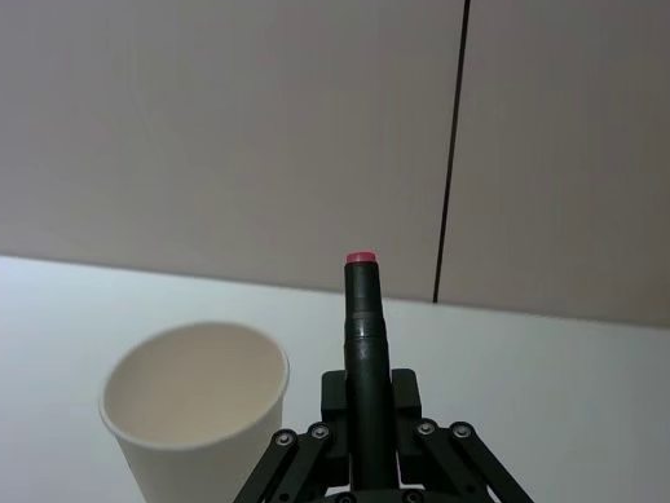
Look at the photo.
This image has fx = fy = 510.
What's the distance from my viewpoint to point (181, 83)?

~45.0 cm

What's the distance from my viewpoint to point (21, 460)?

~35.1 cm

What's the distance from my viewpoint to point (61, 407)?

~39.1 cm

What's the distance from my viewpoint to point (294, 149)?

~45.8 cm

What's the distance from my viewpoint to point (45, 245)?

~57.6 cm

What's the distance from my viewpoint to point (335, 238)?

~49.3 cm

